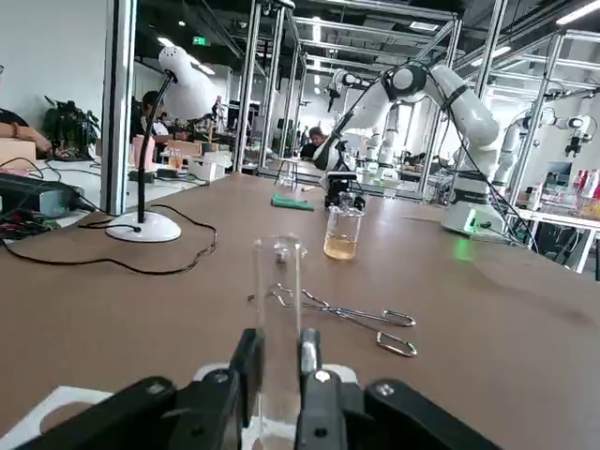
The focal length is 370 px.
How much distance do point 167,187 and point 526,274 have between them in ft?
3.739

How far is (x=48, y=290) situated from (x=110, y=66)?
502 mm

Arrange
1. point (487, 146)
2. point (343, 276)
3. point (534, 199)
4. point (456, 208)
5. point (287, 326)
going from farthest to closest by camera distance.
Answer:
point (534, 199), point (456, 208), point (487, 146), point (343, 276), point (287, 326)

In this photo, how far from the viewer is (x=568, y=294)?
0.752m

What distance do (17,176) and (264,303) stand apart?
36.93 inches

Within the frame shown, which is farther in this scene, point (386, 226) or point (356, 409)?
point (386, 226)

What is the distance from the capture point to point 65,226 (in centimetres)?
69.4

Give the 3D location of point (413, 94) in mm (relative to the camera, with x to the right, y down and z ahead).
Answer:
(399, -483, 1287)

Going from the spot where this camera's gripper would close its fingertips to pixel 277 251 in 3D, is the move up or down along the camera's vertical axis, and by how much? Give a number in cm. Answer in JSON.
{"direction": "up", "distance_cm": 4.2}

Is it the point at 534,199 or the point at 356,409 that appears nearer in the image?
the point at 356,409

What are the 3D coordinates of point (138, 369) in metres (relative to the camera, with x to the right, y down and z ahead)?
(-0.150, 0.128, 0.331)

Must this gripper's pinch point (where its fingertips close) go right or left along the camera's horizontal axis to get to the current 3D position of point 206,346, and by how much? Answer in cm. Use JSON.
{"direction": "left", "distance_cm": 9.2}

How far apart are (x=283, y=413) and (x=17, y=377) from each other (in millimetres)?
283

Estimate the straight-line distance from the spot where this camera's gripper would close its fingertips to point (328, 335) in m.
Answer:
0.303

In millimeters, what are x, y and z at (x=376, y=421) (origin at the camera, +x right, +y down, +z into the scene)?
(20, 52, 98)

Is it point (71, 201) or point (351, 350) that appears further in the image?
point (71, 201)

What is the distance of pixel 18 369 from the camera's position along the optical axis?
1.011 feet

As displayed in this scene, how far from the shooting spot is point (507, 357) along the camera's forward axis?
0.458 metres

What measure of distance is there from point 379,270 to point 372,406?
0.637 meters

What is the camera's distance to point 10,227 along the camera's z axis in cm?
62.6

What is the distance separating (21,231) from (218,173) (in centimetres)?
117.2

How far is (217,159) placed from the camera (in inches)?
71.74

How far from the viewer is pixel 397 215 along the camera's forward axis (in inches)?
56.55

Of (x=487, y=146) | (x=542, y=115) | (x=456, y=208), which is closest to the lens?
(x=487, y=146)

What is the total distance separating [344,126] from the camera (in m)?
1.428

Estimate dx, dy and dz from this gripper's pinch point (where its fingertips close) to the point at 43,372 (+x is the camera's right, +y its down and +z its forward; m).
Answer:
(-0.213, 0.072, 0.153)

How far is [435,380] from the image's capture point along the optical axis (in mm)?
386
